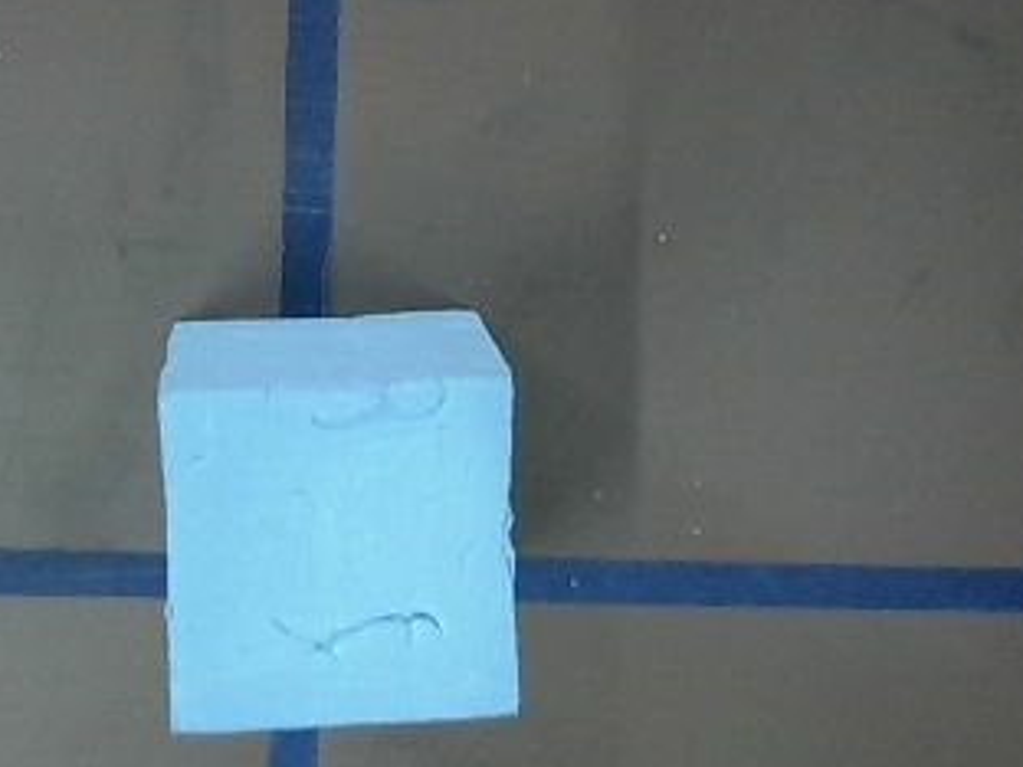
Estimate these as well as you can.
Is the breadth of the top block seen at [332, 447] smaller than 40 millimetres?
no
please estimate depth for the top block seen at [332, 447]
Close to 9.9 inches.
